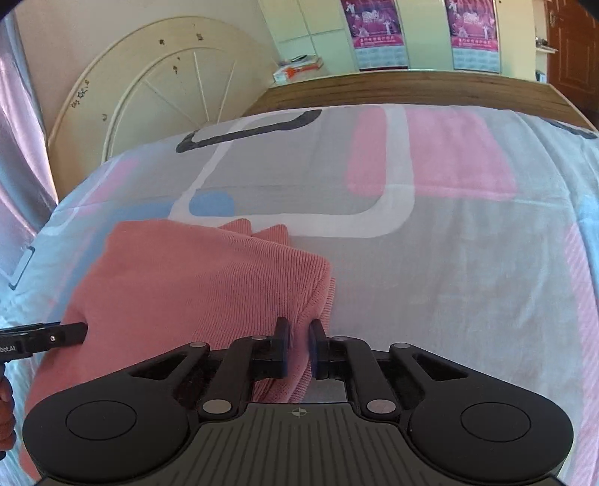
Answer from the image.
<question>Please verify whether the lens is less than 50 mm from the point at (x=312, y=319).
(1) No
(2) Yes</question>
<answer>1</answer>
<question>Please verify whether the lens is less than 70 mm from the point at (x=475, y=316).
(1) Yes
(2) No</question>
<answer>2</answer>
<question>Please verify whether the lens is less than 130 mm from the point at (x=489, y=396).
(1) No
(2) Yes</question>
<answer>2</answer>
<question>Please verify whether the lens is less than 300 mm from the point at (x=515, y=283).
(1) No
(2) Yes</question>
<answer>2</answer>
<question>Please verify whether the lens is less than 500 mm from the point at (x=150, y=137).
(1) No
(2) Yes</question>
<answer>1</answer>
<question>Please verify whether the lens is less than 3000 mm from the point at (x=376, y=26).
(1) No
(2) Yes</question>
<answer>2</answer>
